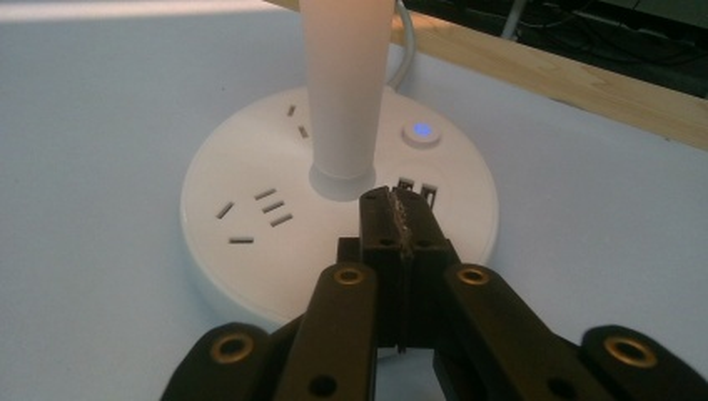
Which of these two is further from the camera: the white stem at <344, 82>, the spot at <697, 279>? For the white stem at <344, 82> versus the spot at <697, 279>, the deeper object is the spot at <697, 279>.
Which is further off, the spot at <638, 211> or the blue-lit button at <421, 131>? As for the spot at <638, 211> and the blue-lit button at <421, 131>, the farther away is the spot at <638, 211>.
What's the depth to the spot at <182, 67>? Seen from the camera, the spot at <182, 67> lies at a depth of 222 mm.
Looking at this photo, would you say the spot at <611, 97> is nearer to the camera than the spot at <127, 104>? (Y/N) N
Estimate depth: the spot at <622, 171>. From the viewpoint of this photo, the spot at <622, 171> is 186 mm away.
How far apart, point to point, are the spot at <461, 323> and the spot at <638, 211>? The estimated distance from the spot at <638, 211> to the spot at <461, 323> is 161 mm.
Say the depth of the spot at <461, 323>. Judging by eye, the spot at <461, 323> is 62 mm from the camera.
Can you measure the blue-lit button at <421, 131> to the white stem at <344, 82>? As the crow flies, the blue-lit button at <421, 131> to the white stem at <344, 82> is 76 mm.
